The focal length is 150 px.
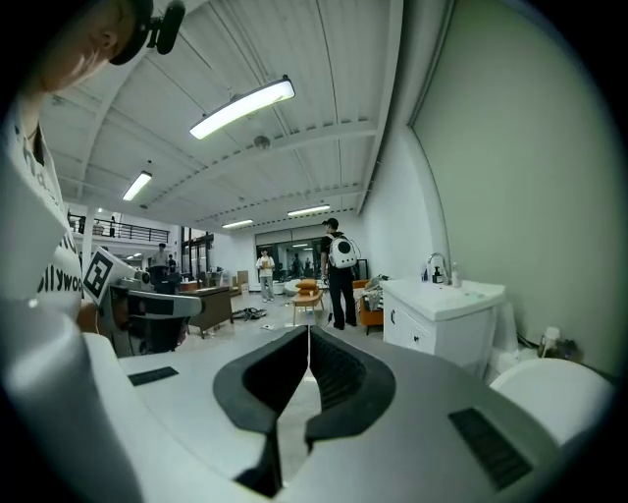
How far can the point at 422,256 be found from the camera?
142.2 centimetres

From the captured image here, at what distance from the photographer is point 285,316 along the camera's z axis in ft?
9.419

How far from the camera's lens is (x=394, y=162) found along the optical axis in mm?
1719

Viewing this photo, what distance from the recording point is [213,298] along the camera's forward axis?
7.136ft

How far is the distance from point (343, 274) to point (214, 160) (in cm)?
278.3

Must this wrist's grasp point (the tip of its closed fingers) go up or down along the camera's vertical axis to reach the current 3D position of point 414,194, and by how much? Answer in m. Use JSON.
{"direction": "up", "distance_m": 0.727}

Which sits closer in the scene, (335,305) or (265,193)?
(335,305)

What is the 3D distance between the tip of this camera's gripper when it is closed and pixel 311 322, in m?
2.635

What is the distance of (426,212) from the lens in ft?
4.073

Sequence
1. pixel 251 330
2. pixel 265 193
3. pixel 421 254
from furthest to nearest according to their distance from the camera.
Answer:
pixel 265 193 → pixel 251 330 → pixel 421 254

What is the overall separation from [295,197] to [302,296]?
2.640m

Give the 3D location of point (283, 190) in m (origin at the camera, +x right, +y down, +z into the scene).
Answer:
(-0.706, -1.565, 3.436)

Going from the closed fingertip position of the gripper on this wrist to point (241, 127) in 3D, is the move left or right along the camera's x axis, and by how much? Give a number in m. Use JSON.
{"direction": "left", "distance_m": 0.902}

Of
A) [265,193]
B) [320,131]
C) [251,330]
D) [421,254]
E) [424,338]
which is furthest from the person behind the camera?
[265,193]

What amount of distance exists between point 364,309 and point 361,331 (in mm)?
384

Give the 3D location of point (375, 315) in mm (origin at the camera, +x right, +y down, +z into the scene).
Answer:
(843, 824, 1793)

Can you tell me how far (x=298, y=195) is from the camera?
3834 millimetres

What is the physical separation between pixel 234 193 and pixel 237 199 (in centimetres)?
39.5

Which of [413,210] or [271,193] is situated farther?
[271,193]

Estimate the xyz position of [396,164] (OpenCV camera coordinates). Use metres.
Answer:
(1.158, -1.214, 1.673)

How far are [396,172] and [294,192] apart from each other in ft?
8.338

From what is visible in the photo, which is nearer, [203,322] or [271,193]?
[203,322]

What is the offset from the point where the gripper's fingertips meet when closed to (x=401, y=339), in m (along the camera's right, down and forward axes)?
(0.707, 0.613, 0.846)

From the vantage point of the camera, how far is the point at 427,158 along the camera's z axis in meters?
1.205

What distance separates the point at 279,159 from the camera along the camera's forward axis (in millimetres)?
2317

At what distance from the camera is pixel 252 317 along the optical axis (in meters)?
2.842

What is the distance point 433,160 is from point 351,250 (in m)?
1.474
